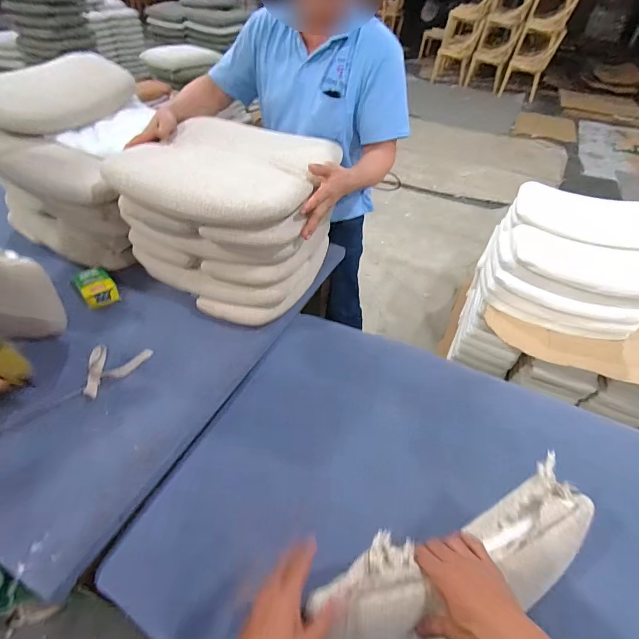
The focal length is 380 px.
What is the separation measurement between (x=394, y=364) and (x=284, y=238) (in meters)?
0.42

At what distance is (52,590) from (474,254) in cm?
273.5

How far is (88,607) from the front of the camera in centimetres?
117.2

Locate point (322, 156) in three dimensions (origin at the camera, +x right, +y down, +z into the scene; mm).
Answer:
(7, -404, 944)

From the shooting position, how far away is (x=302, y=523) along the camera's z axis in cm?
68.8

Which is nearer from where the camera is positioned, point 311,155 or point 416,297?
point 311,155

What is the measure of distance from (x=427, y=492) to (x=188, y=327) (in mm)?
664

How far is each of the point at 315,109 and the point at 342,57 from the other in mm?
134

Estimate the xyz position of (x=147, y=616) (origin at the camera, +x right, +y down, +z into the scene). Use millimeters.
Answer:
(-258, 446, 571)

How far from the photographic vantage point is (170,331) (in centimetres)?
94.7

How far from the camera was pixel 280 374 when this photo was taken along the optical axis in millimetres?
904

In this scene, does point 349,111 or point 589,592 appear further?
point 349,111

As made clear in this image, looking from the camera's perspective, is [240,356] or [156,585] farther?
[240,356]

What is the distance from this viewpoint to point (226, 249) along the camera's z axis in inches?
33.29

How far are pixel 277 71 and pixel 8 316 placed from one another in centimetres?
89.5

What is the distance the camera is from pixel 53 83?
1003mm

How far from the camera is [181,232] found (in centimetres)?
85.9

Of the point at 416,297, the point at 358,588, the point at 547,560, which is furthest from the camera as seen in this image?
the point at 416,297

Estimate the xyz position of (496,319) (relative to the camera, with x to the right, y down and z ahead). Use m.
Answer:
(0.590, 0.000, 1.265)

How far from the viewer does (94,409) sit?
77.6 centimetres

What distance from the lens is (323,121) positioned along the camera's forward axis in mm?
1015

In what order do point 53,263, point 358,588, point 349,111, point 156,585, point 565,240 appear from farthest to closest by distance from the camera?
point 565,240 > point 53,263 > point 349,111 > point 156,585 > point 358,588

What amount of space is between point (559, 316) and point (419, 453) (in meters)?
0.76
